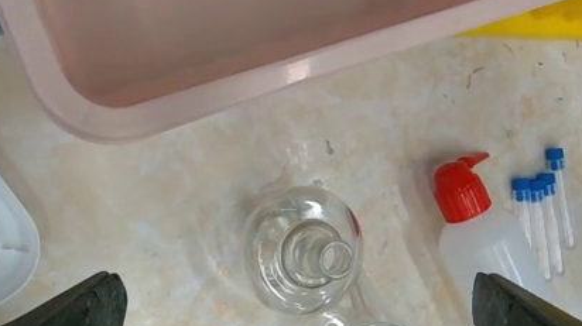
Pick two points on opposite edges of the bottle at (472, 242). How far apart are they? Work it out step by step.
Actual size ≈ 5.6 cm
Endpoints: (443, 256), (517, 222)
Size in the image = sqrt((517 - 443)^2 + (256 - 222)^2) = 81 px
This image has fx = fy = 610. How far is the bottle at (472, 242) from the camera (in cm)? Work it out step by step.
Depth = focal length * actual size / size in the image = 610 * 5.6 / 81 = 42.2 cm
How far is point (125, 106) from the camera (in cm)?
22.9
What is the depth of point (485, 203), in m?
0.415
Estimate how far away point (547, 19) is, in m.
0.463
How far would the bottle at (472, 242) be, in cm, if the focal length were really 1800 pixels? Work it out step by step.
Depth = focal length * actual size / size in the image = 1800 * 5.6 / 81 = 124.4 cm
